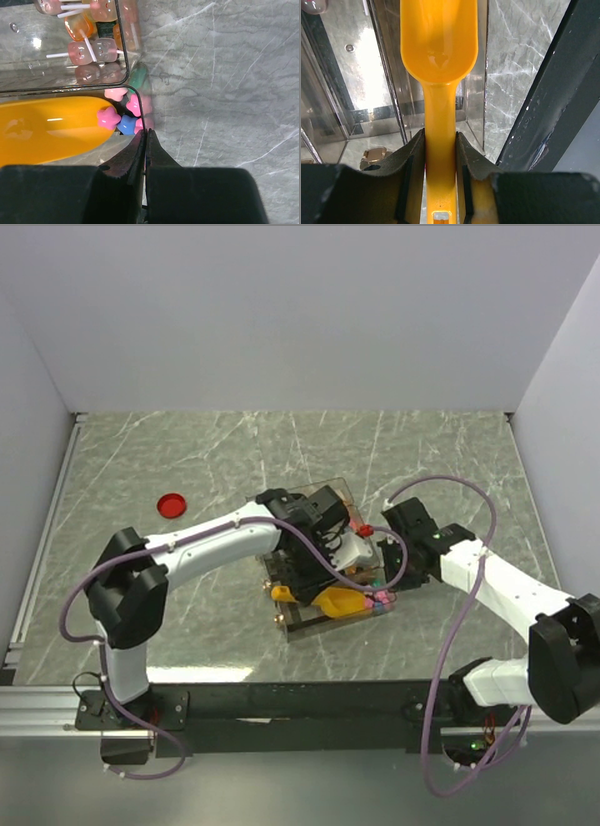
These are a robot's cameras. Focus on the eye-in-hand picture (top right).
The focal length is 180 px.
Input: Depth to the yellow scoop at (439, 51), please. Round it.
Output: Approx. 12 cm
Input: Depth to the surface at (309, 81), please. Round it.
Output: Approx. 19 cm
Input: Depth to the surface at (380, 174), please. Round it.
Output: Approx. 6 cm
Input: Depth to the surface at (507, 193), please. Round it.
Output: Approx. 3 cm
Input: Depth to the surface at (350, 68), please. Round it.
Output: Approx. 19 cm
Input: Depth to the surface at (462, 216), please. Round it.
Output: Approx. 9 cm
